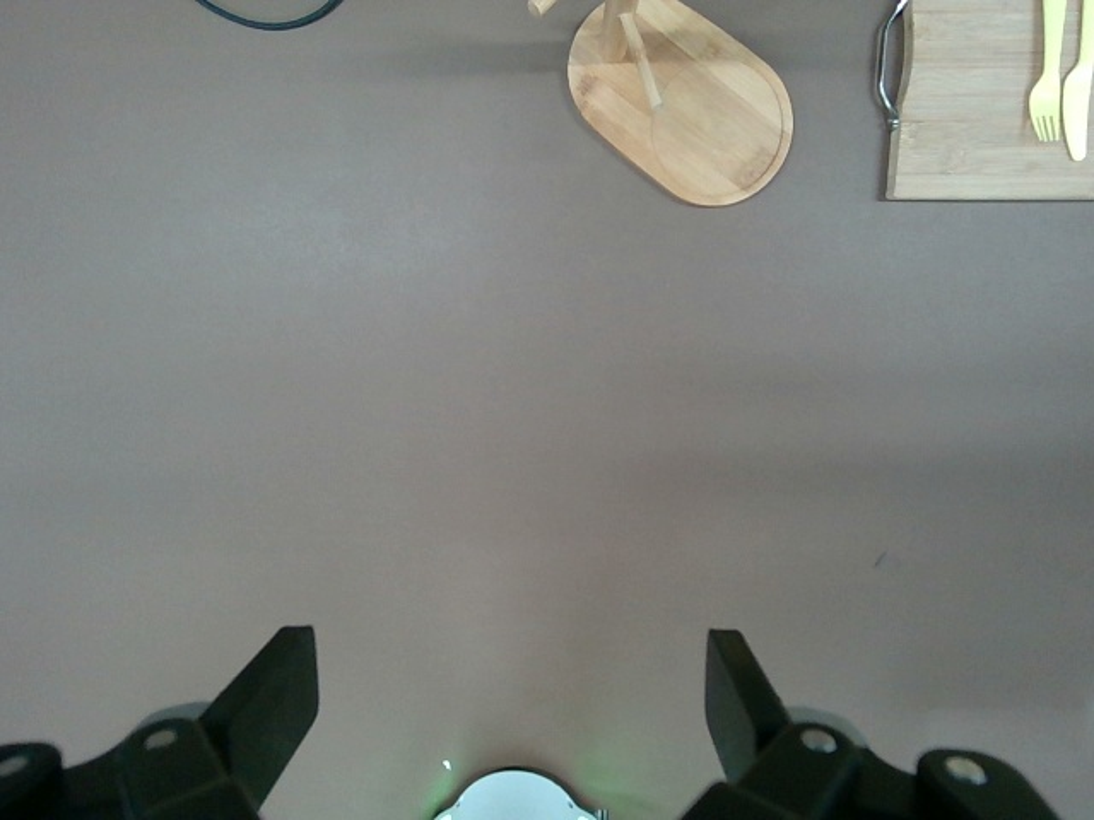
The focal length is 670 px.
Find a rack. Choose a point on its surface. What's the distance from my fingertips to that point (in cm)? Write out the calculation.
Where the fingertips would meet: pixel (510, 667), depth ≈ 16.4 cm
Rack: pixel (686, 96), depth ≈ 59.4 cm
Ahead = object depth - fingertip depth = 59.4 - 16.4 = 43.0 cm
Right of the fingertips ≈ 13.1 cm
Down from the fingertips ≈ -35.2 cm
Total distance = sqrt(ahead^2 + right^2 + down^2) = sqrt(43.0^2 + 13.1^2 + (-35.2)^2) = 57.1 cm
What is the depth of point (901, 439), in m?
0.66
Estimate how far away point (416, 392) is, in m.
0.66
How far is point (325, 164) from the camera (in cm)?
62.0
